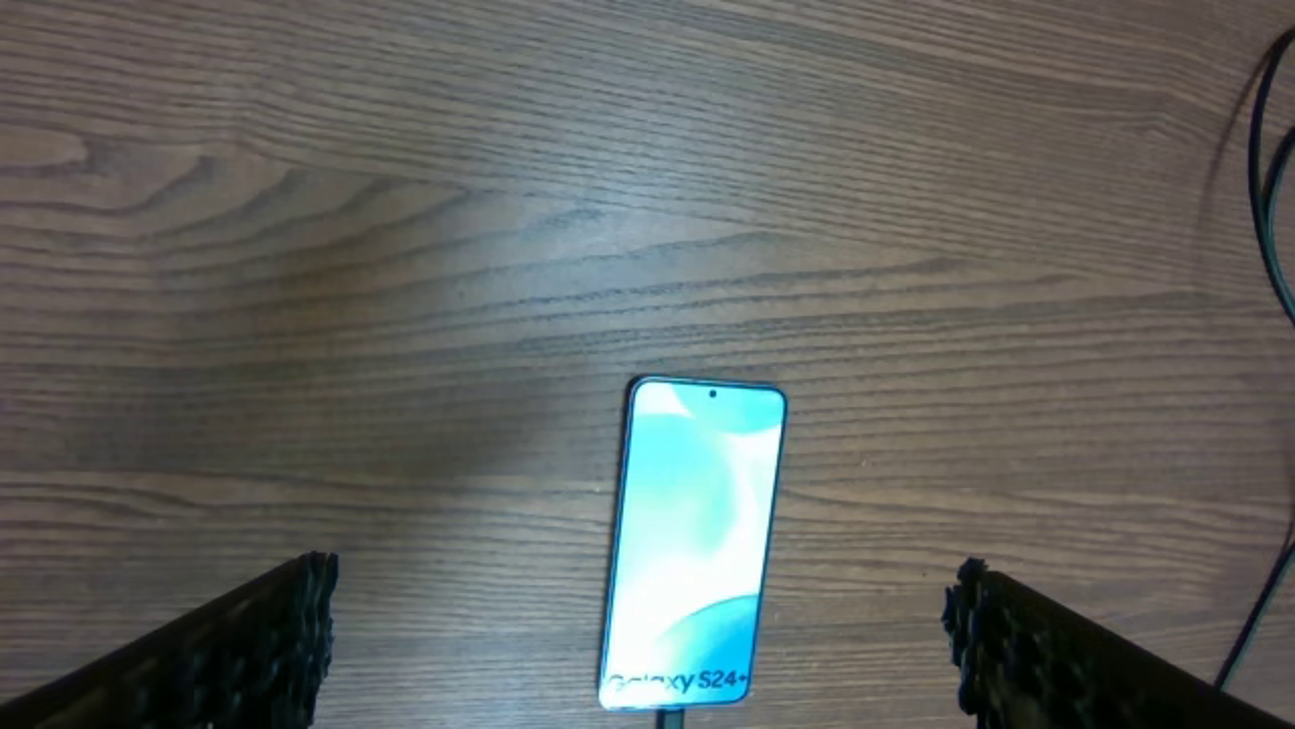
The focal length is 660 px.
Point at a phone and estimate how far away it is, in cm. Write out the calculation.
Position in the image: (703, 426)
Opposite edges: (615, 539), (766, 555)
Size in pixels = sqrt((766 - 615)^2 + (555 - 539)^2) = 152 px
True size: about 7.4 cm
Depth = focal length * true size / size in pixels = 660 * 7.4 / 152 = 32.1 cm
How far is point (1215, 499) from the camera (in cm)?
39.9
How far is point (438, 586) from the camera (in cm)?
28.5
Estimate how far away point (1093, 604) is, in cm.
38.5
